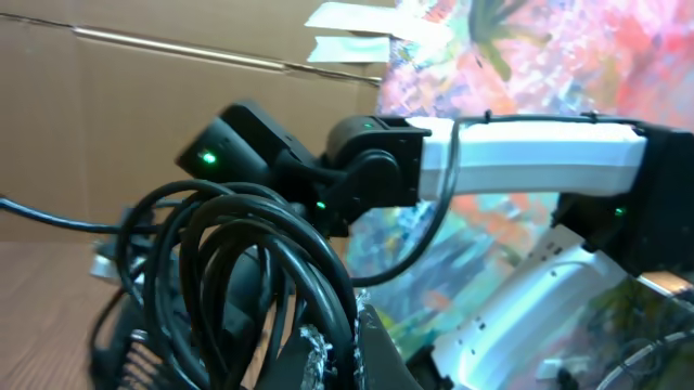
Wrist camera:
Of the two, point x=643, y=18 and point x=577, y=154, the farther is point x=643, y=18.
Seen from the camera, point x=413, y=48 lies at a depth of 80 cm.
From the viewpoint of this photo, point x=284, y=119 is 77 cm away.
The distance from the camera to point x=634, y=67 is 97 cm.
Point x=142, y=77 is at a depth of 68 cm.
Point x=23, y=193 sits 69 cm from the camera.
